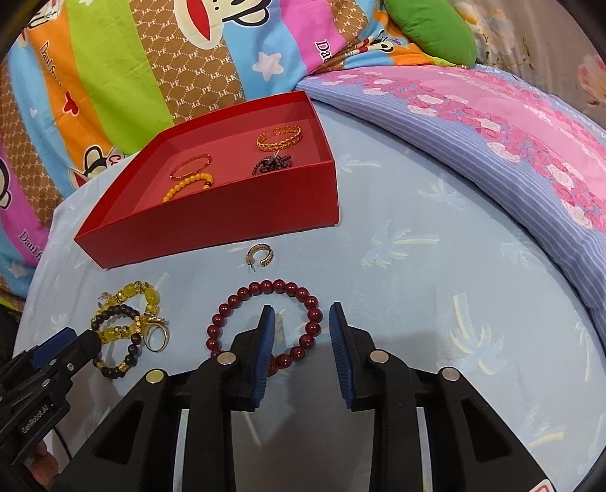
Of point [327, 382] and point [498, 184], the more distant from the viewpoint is point [498, 184].
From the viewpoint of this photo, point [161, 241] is sixteen centimetres away.
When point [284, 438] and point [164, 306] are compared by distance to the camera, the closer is point [284, 438].
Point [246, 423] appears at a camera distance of nine centimetres.
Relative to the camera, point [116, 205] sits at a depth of twenty-one centimetres.
